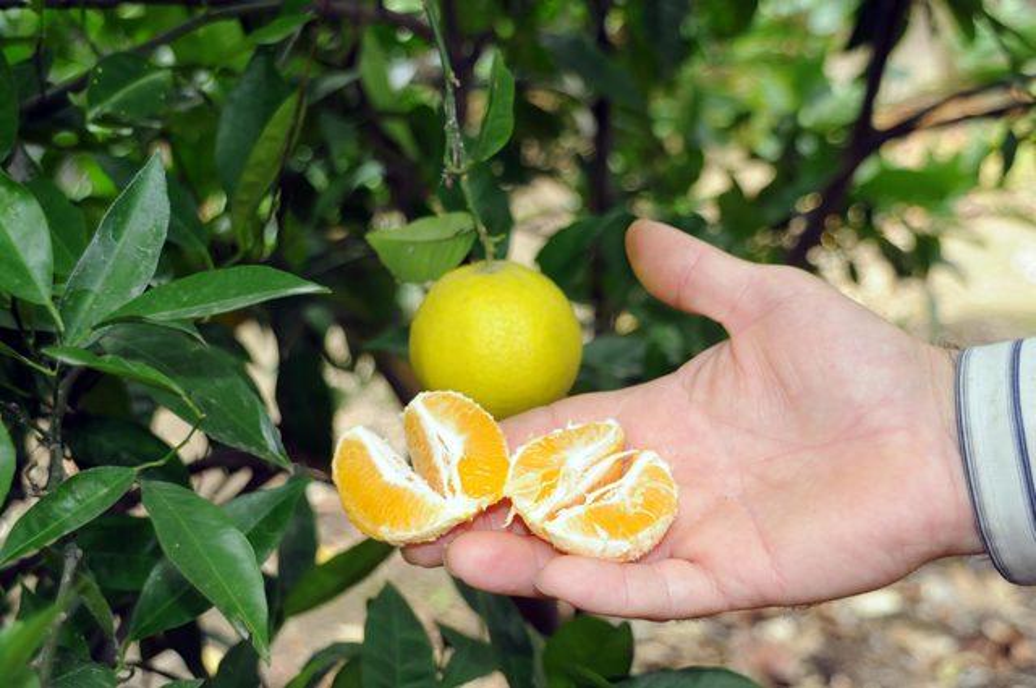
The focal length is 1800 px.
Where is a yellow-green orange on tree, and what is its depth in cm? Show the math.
Position in the image: (497, 337)
Endpoints: (415, 318), (580, 356)
Size in pixels = sqrt((580 - 415)^2 + (356 - 318)^2) = 169 px
Real size: about 5.8 cm
Distance = focal length * real size / size in pixels = 1800 * 5.8 / 169 = 61.8 cm
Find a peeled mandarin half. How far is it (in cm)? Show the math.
Position in the image: (429, 473)
Endpoints: (343, 507), (502, 434)
Size in pixels = sqrt((502 - 343)^2 + (507 - 434)^2) = 175 px
Real size: about 6.4 cm
Distance = focal length * real size / size in pixels = 1800 * 6.4 / 175 = 65.8 cm
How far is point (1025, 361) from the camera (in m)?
0.64
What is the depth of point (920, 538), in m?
0.62
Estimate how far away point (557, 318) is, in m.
0.62
